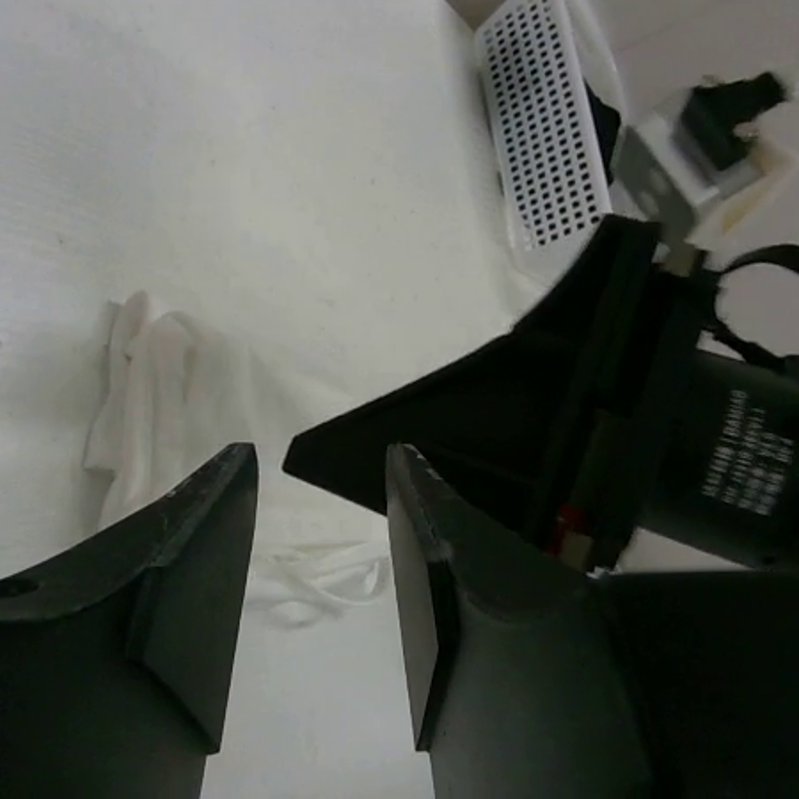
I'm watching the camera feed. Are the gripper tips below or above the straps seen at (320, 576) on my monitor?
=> Above
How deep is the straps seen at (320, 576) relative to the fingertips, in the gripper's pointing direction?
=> Approximately 6.4 cm
